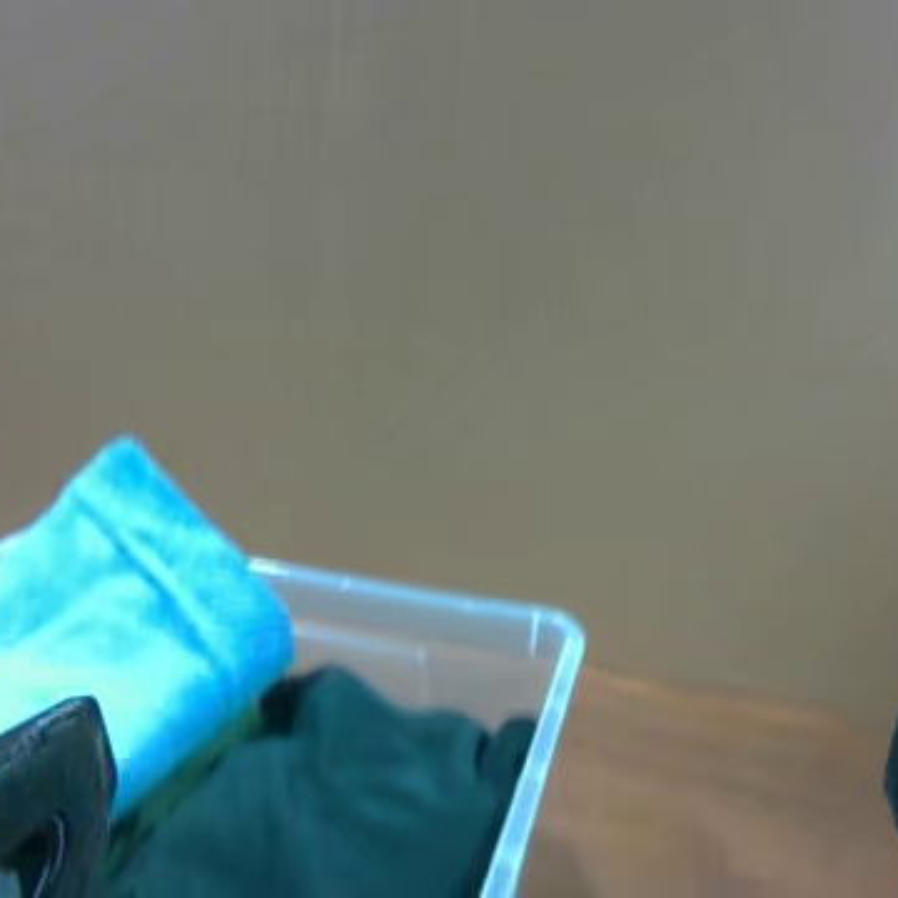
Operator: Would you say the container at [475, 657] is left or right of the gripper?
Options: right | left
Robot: left
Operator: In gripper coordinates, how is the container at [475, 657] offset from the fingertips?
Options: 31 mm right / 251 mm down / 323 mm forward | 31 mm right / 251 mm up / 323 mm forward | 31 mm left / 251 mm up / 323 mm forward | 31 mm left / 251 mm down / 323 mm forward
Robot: 31 mm left / 251 mm down / 323 mm forward
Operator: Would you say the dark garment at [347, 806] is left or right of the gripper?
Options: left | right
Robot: left
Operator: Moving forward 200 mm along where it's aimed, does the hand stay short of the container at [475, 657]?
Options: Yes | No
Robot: Yes
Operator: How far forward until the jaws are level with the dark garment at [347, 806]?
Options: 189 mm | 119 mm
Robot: 189 mm
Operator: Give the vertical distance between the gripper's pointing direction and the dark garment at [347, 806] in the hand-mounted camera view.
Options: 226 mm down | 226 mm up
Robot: 226 mm down
